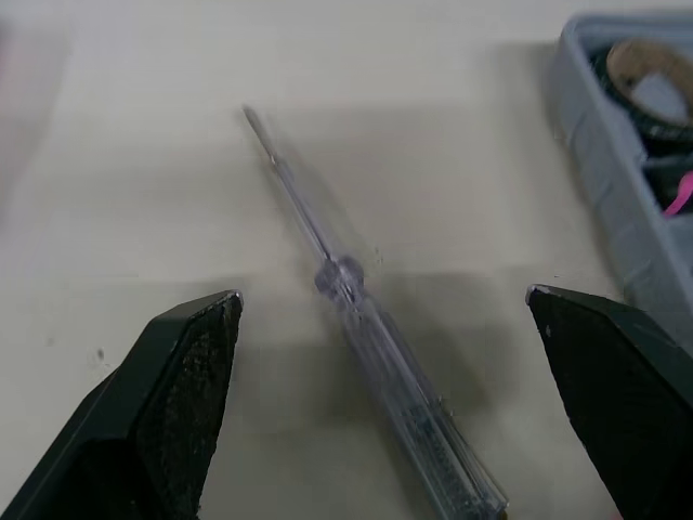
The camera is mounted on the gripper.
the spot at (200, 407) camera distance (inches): 3
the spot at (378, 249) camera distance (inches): 5
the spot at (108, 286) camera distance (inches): 4
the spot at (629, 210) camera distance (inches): 5
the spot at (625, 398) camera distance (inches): 3
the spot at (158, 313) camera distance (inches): 4
